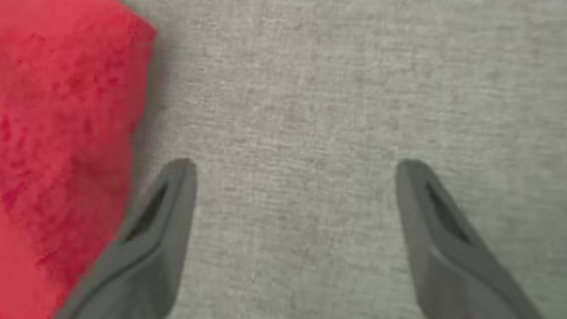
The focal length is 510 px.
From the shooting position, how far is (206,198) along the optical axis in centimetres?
15.6

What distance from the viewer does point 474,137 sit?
13.6cm

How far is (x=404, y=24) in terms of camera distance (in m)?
0.147

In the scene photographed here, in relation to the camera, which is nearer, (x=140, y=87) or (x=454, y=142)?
(x=454, y=142)

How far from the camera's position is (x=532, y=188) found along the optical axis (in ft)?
0.427

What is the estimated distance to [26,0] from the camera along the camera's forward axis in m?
0.149

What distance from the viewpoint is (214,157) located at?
157 mm

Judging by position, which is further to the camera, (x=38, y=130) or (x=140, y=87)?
(x=140, y=87)

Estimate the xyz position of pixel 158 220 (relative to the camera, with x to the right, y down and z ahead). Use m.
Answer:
(-0.022, 0.011, 0.090)

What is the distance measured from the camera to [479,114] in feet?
0.448

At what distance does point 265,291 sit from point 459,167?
64mm

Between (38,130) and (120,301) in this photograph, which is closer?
(120,301)

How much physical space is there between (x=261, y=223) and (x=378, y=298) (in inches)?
1.54

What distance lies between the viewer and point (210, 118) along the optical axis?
0.159m

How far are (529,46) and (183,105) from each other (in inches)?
4.08

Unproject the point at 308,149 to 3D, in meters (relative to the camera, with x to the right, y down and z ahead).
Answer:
(0.007, -0.003, 0.149)

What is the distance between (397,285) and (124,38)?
0.106m

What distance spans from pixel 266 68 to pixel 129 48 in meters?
0.042

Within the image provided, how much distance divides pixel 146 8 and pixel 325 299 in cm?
11.3

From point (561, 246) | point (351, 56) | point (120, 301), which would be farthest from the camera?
point (351, 56)

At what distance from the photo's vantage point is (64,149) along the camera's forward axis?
14.1cm

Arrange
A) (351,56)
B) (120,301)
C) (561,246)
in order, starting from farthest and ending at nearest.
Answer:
(351,56)
(561,246)
(120,301)

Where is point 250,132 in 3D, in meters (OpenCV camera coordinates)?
(-0.010, -0.008, 0.155)
